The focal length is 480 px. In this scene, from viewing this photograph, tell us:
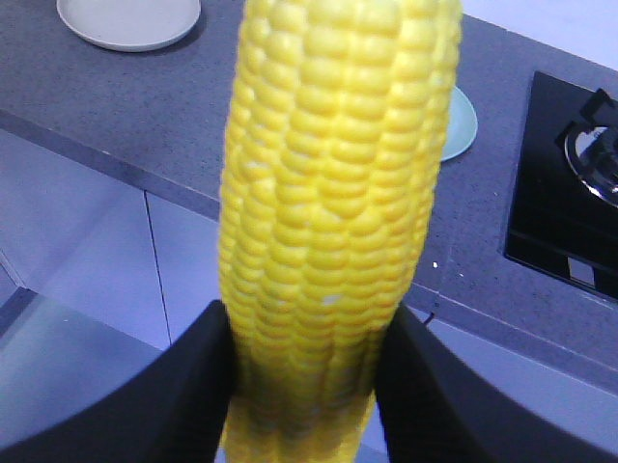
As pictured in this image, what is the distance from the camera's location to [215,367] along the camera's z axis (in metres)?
0.10

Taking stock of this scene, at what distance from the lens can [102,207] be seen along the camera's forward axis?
2.177 feet

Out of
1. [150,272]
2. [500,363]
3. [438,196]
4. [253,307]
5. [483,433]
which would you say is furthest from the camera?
[150,272]

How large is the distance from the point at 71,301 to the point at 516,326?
0.87 meters

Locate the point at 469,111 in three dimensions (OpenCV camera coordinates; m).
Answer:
(0.215, -0.146, 0.658)

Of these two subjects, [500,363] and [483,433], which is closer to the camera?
[483,433]

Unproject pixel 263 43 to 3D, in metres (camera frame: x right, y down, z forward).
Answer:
(-0.008, -0.028, 0.078)

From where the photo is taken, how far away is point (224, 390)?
108 mm

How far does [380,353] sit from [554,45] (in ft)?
2.93

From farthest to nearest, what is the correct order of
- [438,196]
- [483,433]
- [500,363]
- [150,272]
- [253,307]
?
[150,272] > [500,363] > [438,196] > [253,307] > [483,433]

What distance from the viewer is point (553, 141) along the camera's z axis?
0.68m

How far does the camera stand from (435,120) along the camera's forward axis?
84 mm

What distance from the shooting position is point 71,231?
77.6 cm

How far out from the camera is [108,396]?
0.08 metres

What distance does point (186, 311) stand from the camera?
846 millimetres

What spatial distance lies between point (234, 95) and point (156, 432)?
0.188 feet

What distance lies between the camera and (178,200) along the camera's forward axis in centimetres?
56.9

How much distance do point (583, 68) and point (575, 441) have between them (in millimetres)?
903

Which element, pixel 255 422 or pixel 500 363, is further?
pixel 500 363

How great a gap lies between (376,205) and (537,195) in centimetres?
59.0

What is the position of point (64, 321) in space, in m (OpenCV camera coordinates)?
(-0.626, 0.262, 1.195)

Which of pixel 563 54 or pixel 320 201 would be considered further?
pixel 563 54

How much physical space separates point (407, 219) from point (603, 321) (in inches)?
21.02
